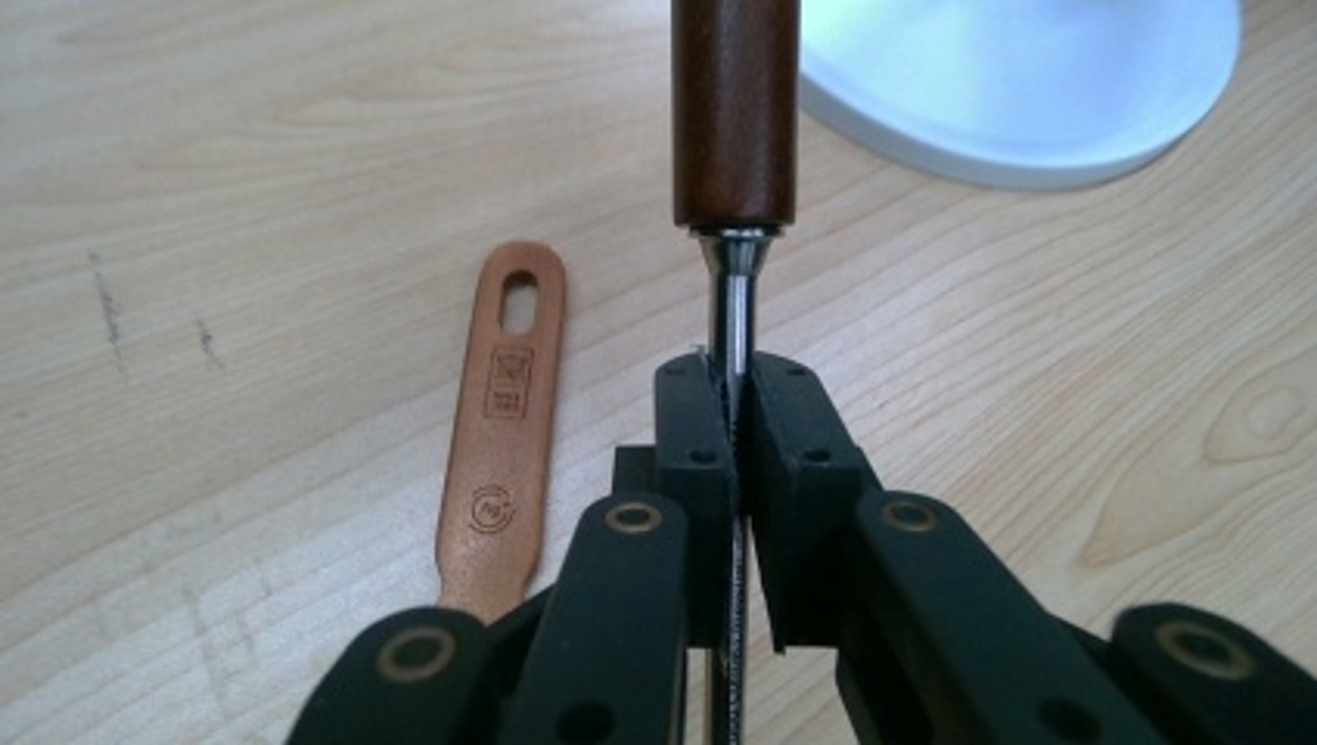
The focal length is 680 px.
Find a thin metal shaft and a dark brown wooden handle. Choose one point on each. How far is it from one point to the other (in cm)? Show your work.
Thin metal shaft: pixel (734, 243), depth: about 9.4 cm
Dark brown wooden handle: pixel (734, 35), depth: about 8.7 cm
Gap across the image: about 2.6 cm
Depth gap = 9.4 - 8.7 = 0.7 cm
Straight-line distance = sqrt(gap across the image^2 + depth gap^2) = sqrt(2.6^2 + 0.7^2) = 2.7 cm
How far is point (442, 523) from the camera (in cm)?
16.5
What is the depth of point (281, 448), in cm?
17.5
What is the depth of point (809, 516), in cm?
7.8
